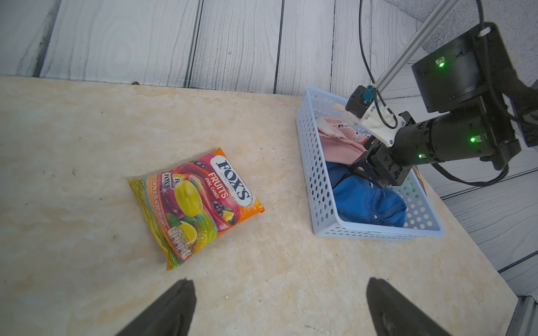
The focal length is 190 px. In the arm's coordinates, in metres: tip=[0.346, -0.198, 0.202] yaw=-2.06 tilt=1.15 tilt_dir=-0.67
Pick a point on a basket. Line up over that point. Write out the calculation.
Basket: pixel (314, 175)
Spot straight below the gripper: (219, 310)
Offset right in the picture ≈ 0.135 m
Offset up in the picture ≈ 0.200 m
Picture right, in the arm's axes = (cos(yaw), sin(yaw)) = (cos(-2.06), sin(-2.06)) = (-0.470, -0.883)
Picture up, in the arm's axes = (-sin(yaw), cos(yaw)) = (0.883, -0.470)
Move = offset right × picture right + offset up × picture up = 0.135 × (-0.470, -0.883) + 0.200 × (0.883, -0.470) = (0.113, -0.213) m
Target = tip + move = (0.346, -0.198) + (0.113, -0.213) = (0.459, -0.411) m
Length of the move = √(0.113² + (-0.213)²) = 0.241 m
Already lined up (within 0.02 m)? 0.241 ≥ 0.02, so no
